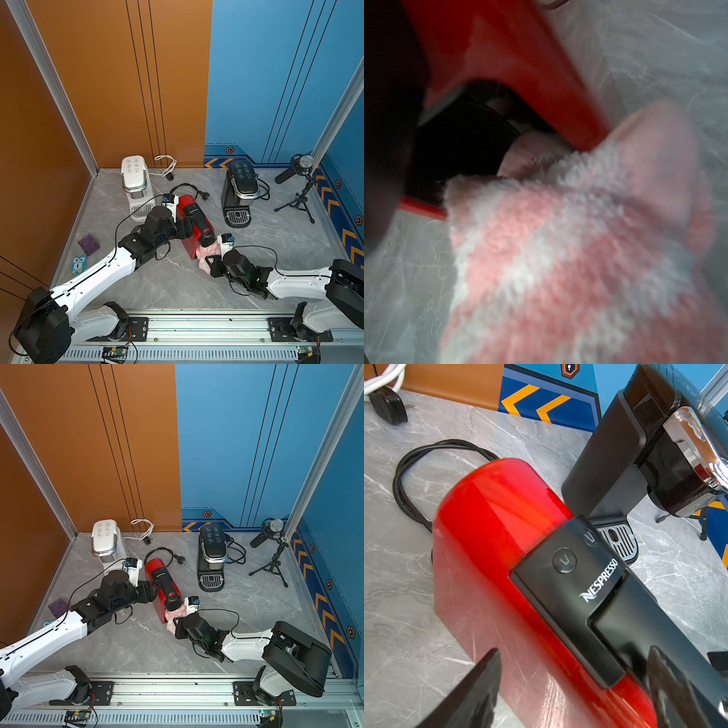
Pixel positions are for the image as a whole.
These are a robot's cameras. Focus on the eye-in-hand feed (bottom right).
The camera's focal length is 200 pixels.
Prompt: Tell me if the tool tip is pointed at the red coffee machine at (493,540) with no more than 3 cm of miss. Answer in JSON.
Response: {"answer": false}

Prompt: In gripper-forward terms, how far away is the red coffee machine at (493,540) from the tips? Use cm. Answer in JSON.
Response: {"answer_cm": 3.3}

